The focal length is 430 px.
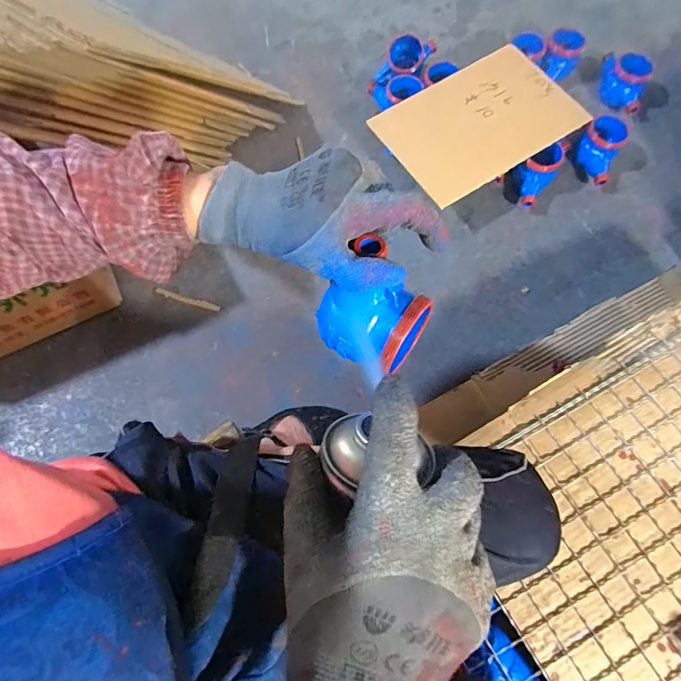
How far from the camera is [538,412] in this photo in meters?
0.569

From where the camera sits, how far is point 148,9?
1124 mm

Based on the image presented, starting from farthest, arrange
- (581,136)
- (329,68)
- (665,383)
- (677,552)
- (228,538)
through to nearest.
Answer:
(329,68), (581,136), (665,383), (677,552), (228,538)

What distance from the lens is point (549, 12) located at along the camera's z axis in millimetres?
1093

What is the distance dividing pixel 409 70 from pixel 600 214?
0.514m

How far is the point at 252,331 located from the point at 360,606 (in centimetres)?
67.9

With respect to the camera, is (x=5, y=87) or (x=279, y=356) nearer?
(x=5, y=87)

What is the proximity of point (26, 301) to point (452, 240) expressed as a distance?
0.777 metres

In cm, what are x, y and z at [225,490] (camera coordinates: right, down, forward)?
(-10.3, 13.5, 38.6)

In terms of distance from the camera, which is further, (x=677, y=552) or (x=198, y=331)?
(x=198, y=331)

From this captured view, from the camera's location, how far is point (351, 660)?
17.5cm

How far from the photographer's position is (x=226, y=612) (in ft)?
1.066

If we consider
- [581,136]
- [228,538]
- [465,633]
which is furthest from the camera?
[581,136]

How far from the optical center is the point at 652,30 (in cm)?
106.7

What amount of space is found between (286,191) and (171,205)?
3.00 inches

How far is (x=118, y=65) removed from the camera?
58.3cm

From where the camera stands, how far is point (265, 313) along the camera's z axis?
0.828 m

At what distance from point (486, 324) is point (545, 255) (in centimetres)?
20.1

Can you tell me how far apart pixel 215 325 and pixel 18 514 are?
64.0 cm

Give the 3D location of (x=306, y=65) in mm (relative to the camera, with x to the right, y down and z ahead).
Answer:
(-83, -674, 1046)

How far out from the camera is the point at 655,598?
49.3 cm

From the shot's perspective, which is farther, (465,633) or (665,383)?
(665,383)

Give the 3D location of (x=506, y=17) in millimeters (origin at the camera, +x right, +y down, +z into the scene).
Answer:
(421, -822, 1087)
